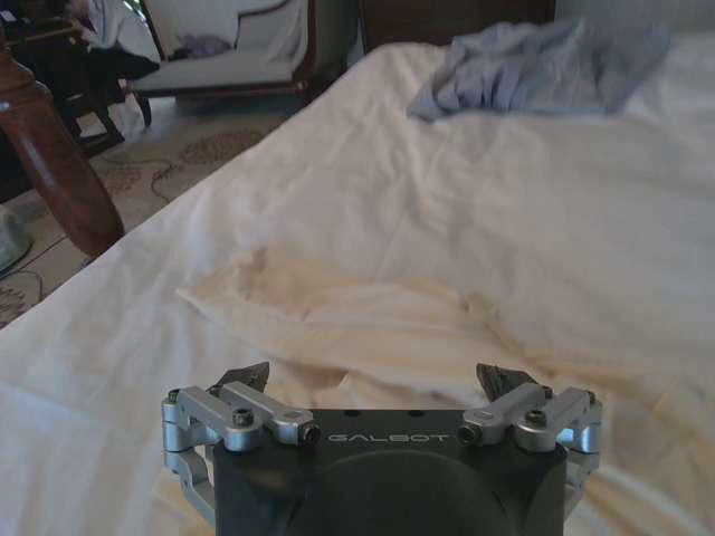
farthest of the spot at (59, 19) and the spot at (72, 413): the spot at (59, 19)
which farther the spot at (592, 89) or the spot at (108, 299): the spot at (592, 89)
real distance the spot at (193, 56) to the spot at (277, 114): 949 mm
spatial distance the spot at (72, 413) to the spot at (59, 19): 3476 mm
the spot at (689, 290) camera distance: 413 mm
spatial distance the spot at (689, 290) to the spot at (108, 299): 640 mm
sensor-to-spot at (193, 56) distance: 3468 mm
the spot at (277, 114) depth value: 3208 mm
